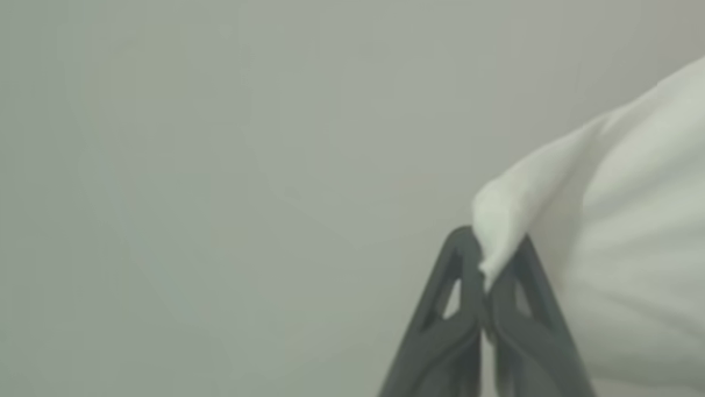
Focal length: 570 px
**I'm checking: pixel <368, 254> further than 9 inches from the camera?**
yes

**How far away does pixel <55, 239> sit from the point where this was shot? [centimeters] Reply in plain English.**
The range from the camera to pixel <55, 239> is 53 centimeters.

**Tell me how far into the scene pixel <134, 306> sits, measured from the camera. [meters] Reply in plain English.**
In camera coordinates, pixel <134, 306> has a depth of 0.54 meters.

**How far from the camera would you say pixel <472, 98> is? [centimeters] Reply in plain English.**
The distance from the camera to pixel <472, 98> is 45 centimeters.

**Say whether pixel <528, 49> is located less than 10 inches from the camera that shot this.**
no

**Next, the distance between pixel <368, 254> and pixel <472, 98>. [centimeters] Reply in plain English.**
In the real scene, pixel <368, 254> and pixel <472, 98> are separated by 16 centimeters, point to point.

